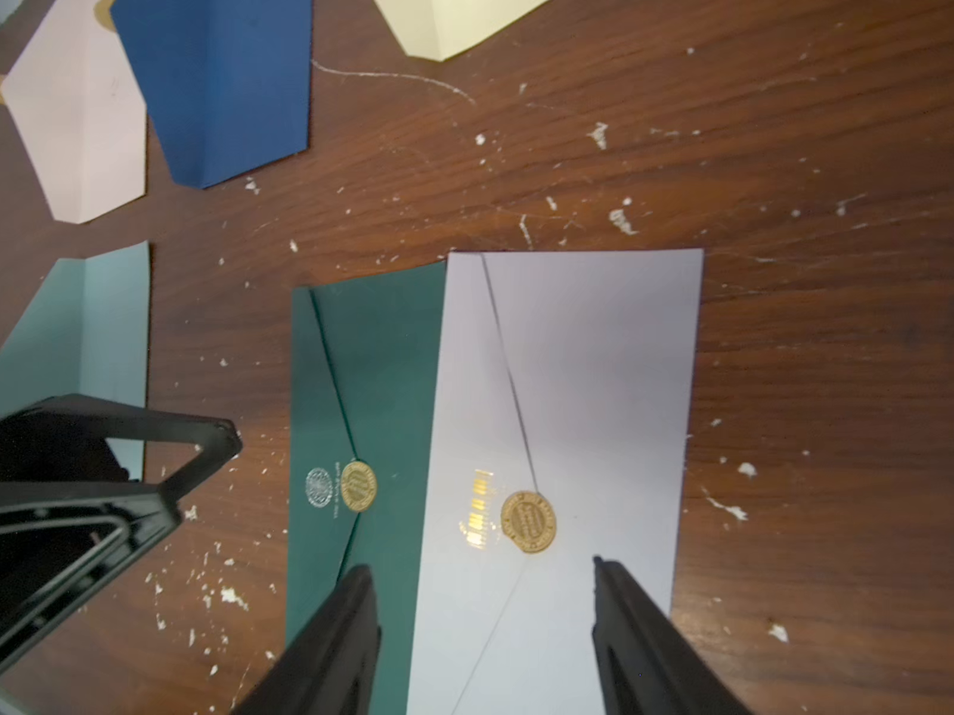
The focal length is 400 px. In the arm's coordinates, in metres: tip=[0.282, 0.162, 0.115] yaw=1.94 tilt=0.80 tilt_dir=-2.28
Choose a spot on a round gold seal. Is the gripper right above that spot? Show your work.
Round gold seal: at (526, 512)
Where the gripper would land: (565, 525)
Error right in the picture ~ -0.019 m
Error up in the picture ~ 0.004 m
Picture right, in the arm's axes = (cos(yaw), sin(yaw)) = (cos(1.94), sin(1.94)) = (-0.361, 0.933)
Picture up, in the arm's axes = (-sin(yaw), cos(yaw)) = (-0.933, -0.361)
Move = error right * picture right + error up * picture up = -0.019 * (-0.361, 0.933) + 0.004 * (-0.933, -0.361) = (0.003, -0.019) m
New position = tip + move = (0.282, 0.162) + (0.003, -0.019) = (0.285, 0.143) m
Distance to move = sqrt(0.003**2 + (-0.019)**2) = 0.019 m
Lined up (within 0.02 m)? 0.019 < 0.02, so yes
